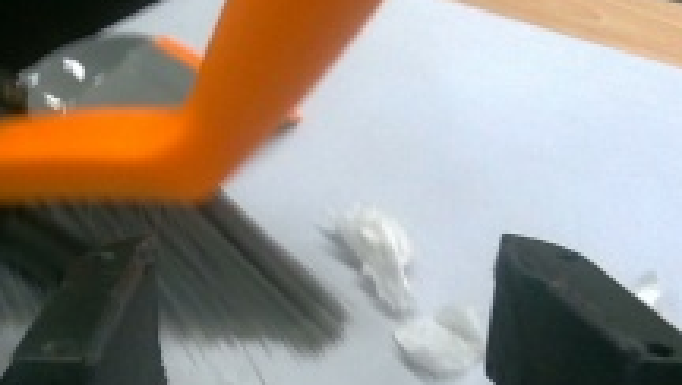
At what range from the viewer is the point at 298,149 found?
398mm

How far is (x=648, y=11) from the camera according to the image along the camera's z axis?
19.37 inches

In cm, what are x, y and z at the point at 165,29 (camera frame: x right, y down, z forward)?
(-14.1, -12.9, 54.8)

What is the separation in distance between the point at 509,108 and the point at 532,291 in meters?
0.319

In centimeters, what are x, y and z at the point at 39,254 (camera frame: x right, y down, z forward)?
(-8.5, 1.7, 18.5)

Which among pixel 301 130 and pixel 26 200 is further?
pixel 301 130

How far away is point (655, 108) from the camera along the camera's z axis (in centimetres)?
37.8

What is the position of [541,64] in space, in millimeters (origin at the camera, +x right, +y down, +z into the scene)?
(115, -74, 424)

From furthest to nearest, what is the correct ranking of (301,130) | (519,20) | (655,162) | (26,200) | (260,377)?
1. (519,20)
2. (301,130)
3. (655,162)
4. (260,377)
5. (26,200)

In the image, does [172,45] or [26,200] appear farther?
[172,45]

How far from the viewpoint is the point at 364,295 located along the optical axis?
1.012 feet

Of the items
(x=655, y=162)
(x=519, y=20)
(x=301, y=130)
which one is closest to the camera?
(x=655, y=162)

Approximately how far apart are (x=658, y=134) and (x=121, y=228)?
0.901ft

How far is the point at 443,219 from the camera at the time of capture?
33.8 centimetres

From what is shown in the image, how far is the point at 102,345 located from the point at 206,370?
23.0 cm

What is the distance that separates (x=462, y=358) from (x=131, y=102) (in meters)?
0.306

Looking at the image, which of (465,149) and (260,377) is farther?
(465,149)

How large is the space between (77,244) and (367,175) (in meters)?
0.205

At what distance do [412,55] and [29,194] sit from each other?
318mm

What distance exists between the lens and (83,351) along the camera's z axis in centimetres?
6.6

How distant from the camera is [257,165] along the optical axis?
393 mm

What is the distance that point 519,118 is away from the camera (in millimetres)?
389

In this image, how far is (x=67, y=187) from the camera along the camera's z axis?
17.2 cm
